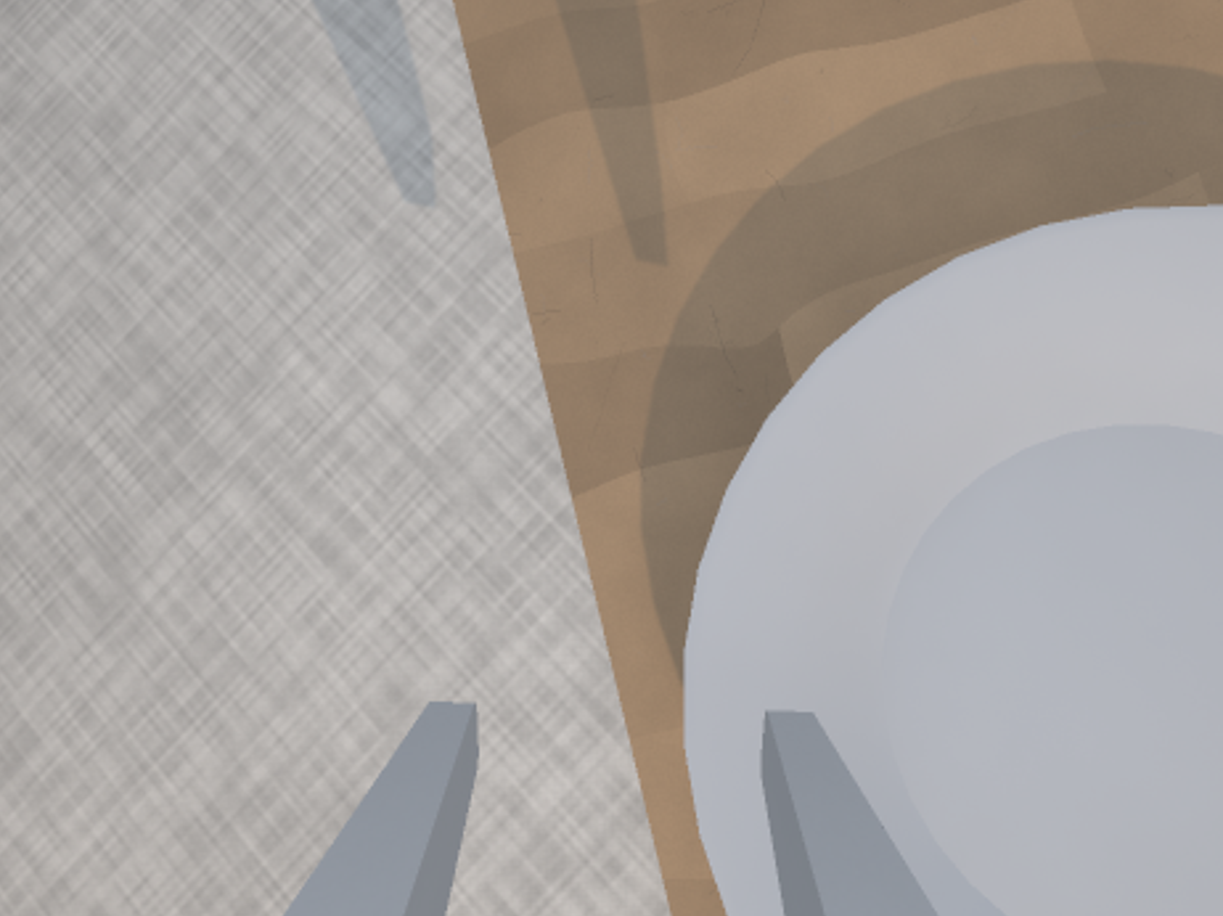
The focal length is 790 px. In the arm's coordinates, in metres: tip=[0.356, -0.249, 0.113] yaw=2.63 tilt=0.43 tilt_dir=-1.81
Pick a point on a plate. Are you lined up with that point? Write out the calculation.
Plate: pixel (1123, 615)
Where the gripper would land: (653, 650)
Error right in the image ~ 0.102 m
Error up in the image ~ 0.014 m
Image right, in the arm's axes = (cos(yaw), sin(yaw)) = (cos(2.63), sin(2.63)) = (-0.872, 0.490)
Image up, in the arm's axes = (-sin(yaw), cos(yaw)) = (-0.490, -0.872)
Move = error right * image right + error up * image up = 0.102 * (-0.872, 0.490) + 0.014 * (-0.490, -0.872) = (-0.096, 0.038) m
New position = tip + move = (0.356, -0.249) + (-0.096, 0.038) = (0.260, -0.211) m
Distance to move = sqrt((-0.096)**2 + 0.038**2) = 0.103 m
Lined up (within 0.02 m)? 0.103 >= 0.02, so no
